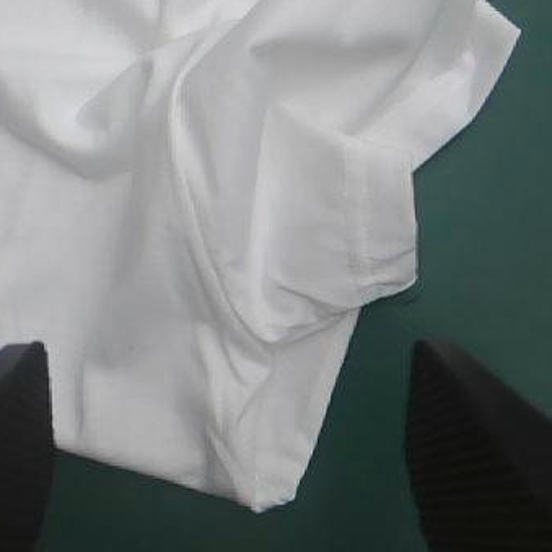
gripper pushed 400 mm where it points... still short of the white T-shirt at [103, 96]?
No.
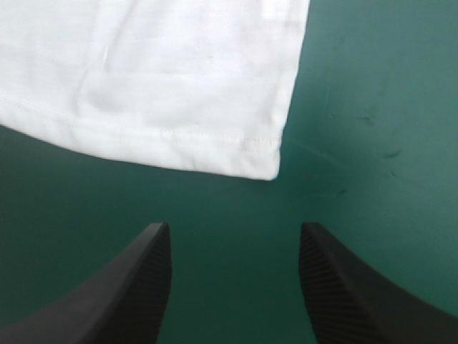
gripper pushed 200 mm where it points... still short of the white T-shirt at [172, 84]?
No.
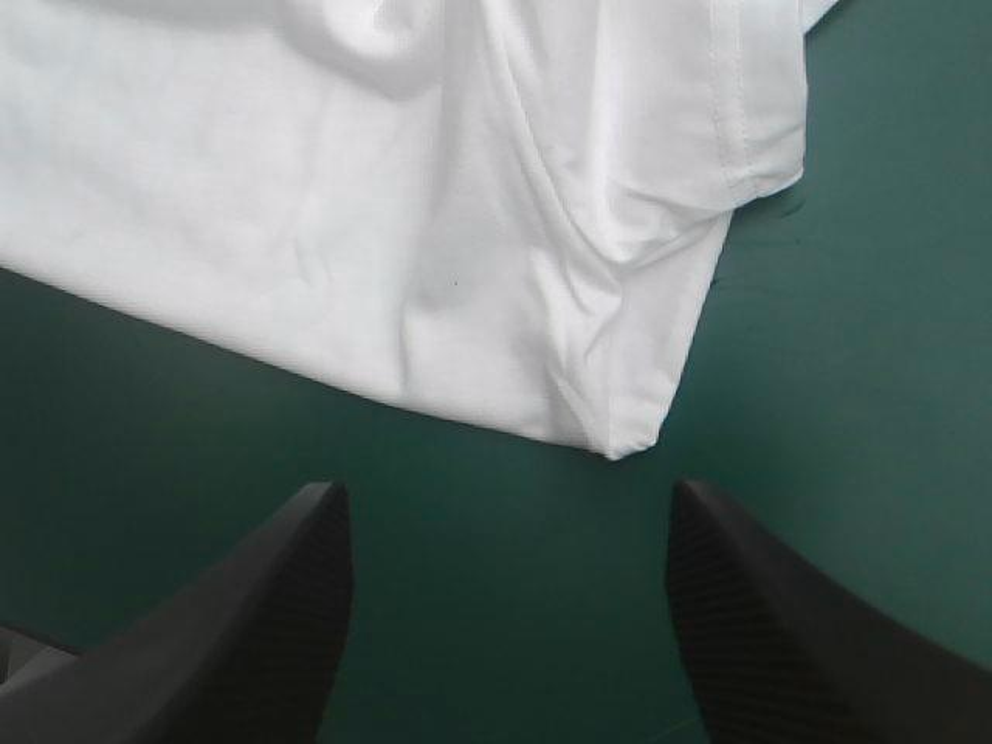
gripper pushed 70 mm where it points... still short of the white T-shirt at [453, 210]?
Yes.
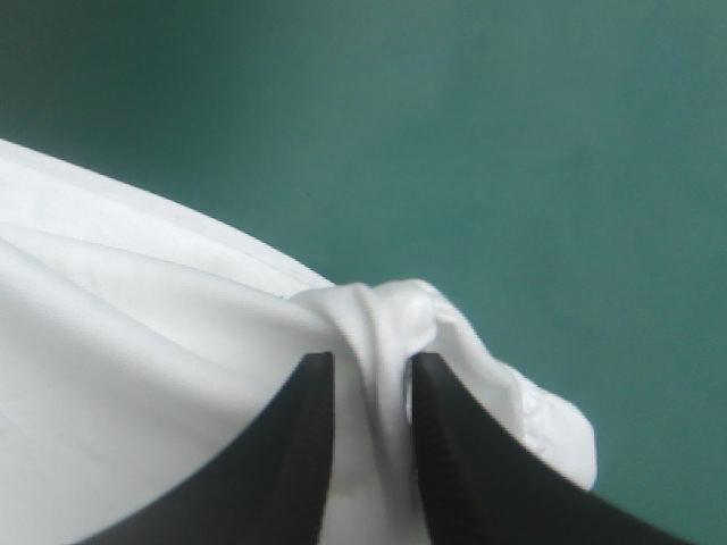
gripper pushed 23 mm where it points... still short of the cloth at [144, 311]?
Yes.
